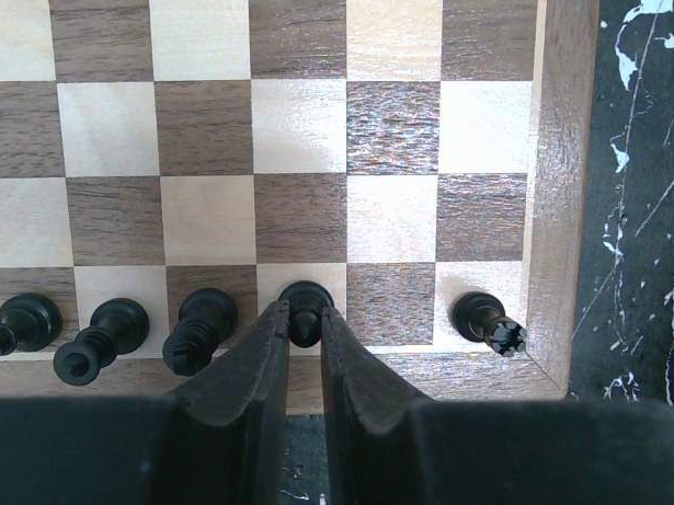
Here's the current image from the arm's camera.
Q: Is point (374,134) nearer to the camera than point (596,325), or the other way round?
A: point (374,134)
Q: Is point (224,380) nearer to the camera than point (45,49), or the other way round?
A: point (224,380)
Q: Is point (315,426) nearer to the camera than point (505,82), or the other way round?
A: point (505,82)
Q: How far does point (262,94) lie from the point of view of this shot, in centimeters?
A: about 15.1 cm
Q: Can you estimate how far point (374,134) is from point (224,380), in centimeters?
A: about 10.0 cm
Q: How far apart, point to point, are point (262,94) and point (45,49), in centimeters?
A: about 6.9 cm
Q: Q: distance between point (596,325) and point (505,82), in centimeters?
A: about 11.0 cm
